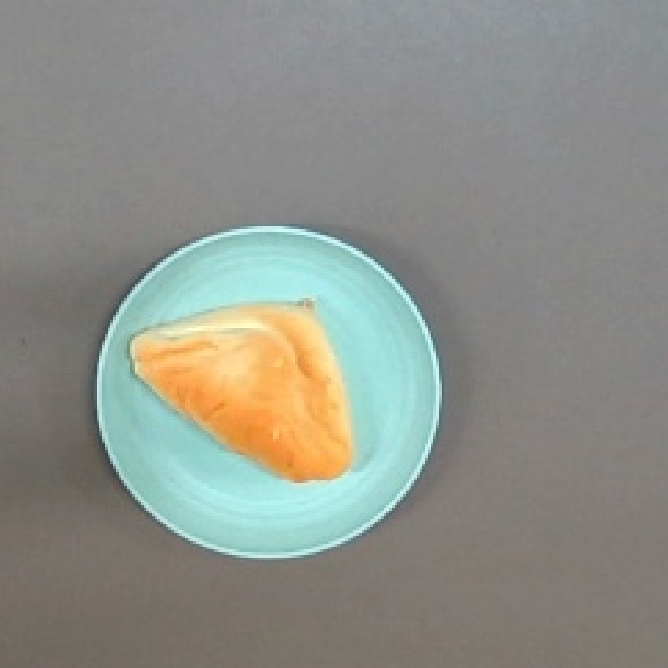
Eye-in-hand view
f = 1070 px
If claim one is that the orange pastry is narrower than the green plate at pixel [191, 484] and claim two is that the orange pastry is wider than the green plate at pixel [191, 484], which is accurate, claim one or claim two?
Answer:
claim one
If a camera held a short fixed distance away must tile images to capture a whole object, which of the orange pastry or the green plate at pixel [191, 484] would need fewer tiles?
Answer:
the orange pastry
Ignoring the half of the frame that the part of the green plate at pixel [191, 484] is missing from, which half remains to look at, left or right?
Answer:
left
